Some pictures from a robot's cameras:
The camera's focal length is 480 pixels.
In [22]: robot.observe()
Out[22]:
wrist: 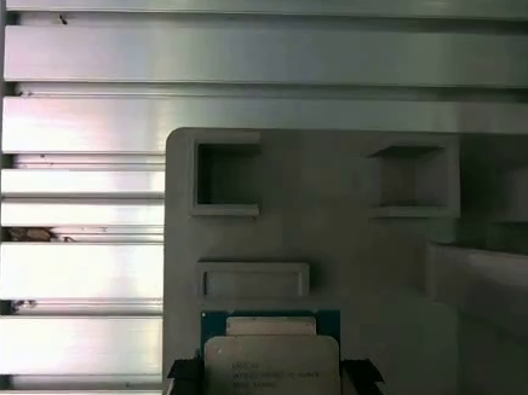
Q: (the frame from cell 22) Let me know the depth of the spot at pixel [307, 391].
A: about 15 centimetres
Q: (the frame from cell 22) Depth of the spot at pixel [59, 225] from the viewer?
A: about 25 centimetres
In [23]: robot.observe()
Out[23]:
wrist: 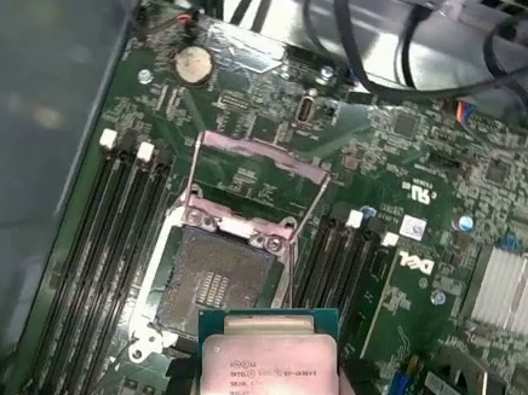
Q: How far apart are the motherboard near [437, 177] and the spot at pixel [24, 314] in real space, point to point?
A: about 24 centimetres
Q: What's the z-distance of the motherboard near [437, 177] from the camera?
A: about 28 centimetres
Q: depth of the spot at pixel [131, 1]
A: about 25 centimetres
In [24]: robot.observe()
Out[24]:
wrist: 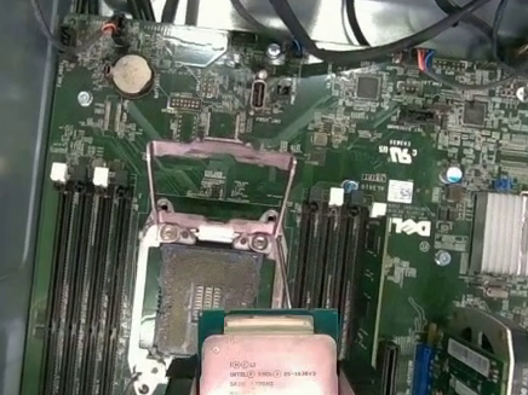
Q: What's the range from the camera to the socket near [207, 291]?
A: about 25 centimetres
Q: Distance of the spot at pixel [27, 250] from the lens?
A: about 23 centimetres
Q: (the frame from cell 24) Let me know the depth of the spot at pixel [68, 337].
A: about 24 centimetres
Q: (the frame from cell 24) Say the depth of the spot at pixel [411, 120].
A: about 26 centimetres
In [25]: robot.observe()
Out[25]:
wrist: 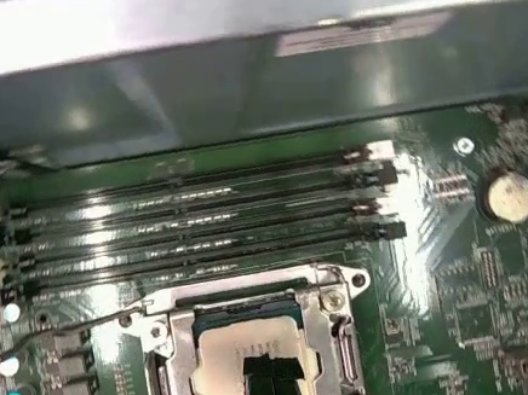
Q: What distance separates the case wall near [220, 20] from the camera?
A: about 4 centimetres
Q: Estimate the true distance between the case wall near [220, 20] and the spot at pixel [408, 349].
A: about 19 centimetres
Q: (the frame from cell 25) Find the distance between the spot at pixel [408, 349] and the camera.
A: about 20 centimetres
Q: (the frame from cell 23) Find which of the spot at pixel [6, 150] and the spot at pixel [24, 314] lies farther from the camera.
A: the spot at pixel [24, 314]
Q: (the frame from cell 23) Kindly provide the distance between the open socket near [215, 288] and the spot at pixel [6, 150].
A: about 13 centimetres
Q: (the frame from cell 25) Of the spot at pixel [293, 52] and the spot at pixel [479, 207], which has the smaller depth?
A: the spot at pixel [293, 52]
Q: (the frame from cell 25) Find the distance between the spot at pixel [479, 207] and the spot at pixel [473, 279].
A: about 3 centimetres
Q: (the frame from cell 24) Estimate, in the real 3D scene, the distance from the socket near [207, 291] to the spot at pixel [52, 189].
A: about 10 centimetres
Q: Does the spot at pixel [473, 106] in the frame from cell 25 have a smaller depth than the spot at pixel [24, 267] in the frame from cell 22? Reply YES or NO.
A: YES
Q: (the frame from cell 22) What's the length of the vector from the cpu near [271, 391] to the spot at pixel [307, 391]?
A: about 1 centimetre
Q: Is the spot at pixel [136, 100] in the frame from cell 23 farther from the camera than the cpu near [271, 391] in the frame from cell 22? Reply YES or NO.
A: YES
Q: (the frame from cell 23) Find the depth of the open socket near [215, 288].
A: about 26 centimetres
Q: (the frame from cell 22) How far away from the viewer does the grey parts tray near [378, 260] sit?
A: about 26 centimetres
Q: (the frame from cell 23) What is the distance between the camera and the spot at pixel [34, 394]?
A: about 25 centimetres
